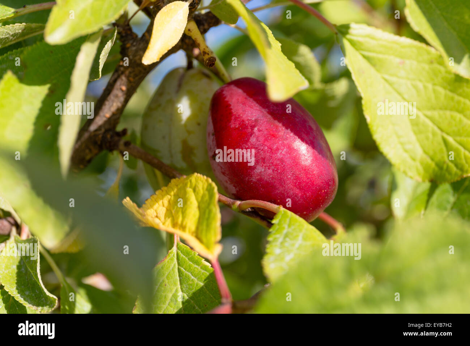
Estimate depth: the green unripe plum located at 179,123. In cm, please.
20.9
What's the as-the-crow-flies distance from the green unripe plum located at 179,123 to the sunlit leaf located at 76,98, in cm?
5.8
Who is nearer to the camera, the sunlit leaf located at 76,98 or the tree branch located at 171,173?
sunlit leaf
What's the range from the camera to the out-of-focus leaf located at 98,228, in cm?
15.5
